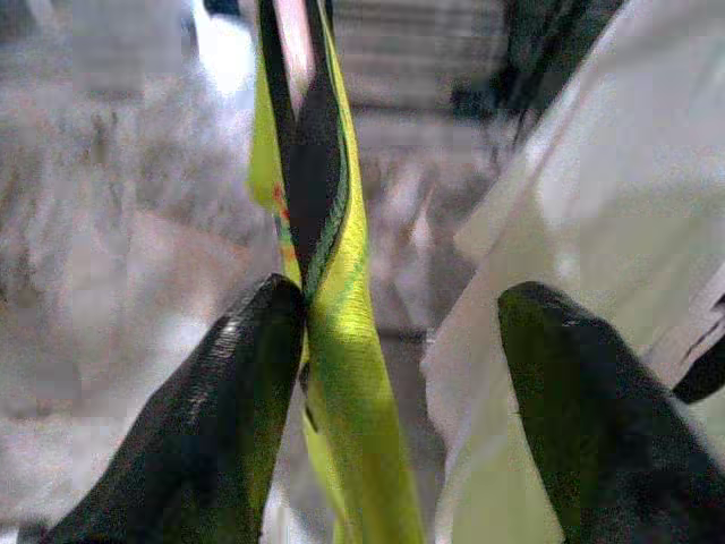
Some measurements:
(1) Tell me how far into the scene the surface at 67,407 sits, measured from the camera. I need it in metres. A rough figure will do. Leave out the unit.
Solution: 0.80
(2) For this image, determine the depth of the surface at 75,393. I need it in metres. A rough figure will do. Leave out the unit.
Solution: 0.82
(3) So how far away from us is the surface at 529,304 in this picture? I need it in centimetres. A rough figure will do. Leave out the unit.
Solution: 9
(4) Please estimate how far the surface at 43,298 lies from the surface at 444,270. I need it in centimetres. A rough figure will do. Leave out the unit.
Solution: 82
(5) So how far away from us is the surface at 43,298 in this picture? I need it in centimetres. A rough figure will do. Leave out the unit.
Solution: 91
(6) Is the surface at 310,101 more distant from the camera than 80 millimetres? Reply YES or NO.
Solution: YES
